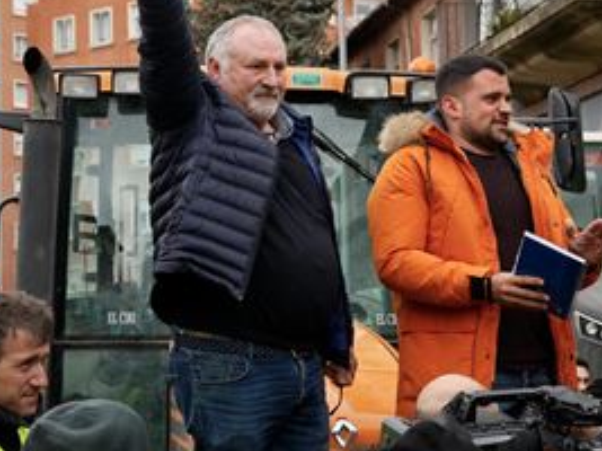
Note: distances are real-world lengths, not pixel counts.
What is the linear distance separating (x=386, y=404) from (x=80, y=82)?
3.07 meters

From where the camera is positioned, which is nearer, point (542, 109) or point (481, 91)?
point (481, 91)

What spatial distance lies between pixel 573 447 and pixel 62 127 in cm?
613

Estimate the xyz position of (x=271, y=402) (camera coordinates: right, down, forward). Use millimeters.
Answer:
(-90, 543, 6021)

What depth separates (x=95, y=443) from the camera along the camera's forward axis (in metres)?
4.69

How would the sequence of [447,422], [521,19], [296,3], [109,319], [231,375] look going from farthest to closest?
1. [296,3]
2. [521,19]
3. [109,319]
4. [231,375]
5. [447,422]

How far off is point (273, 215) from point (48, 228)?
4567 mm

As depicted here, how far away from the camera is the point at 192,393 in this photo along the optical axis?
6.05 meters

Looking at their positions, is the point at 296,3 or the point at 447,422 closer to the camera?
the point at 447,422

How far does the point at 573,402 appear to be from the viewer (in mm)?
5203

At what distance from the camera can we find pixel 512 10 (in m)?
25.3

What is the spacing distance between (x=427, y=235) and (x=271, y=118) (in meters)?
0.97

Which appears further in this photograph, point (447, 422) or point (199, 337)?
point (199, 337)

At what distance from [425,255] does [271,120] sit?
852 millimetres

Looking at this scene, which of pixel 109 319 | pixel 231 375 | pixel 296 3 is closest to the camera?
pixel 231 375

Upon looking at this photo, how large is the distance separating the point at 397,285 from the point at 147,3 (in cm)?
157

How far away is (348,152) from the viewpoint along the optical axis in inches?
424

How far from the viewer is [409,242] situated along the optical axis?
6.86 m

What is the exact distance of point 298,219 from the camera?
243 inches

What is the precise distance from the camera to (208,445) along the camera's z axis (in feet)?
19.6

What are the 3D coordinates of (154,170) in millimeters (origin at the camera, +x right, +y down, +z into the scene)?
(-458, -173, 6130)

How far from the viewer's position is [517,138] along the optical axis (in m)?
7.27

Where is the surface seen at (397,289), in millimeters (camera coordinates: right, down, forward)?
(339, 225, 6853)
